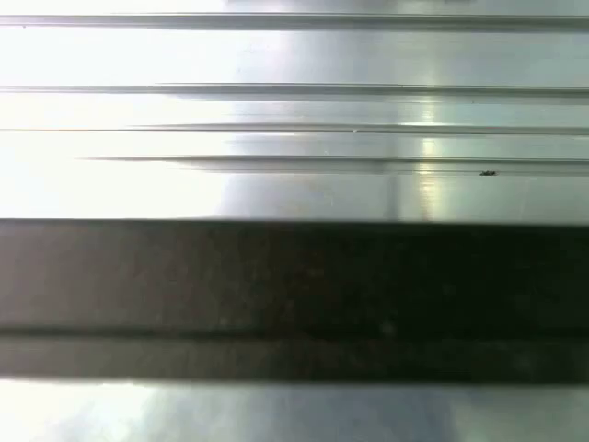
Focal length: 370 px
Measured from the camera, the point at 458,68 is 20cm away.
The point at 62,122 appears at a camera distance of 21cm.
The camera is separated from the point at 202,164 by 20cm.
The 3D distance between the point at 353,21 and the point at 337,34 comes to 1cm.
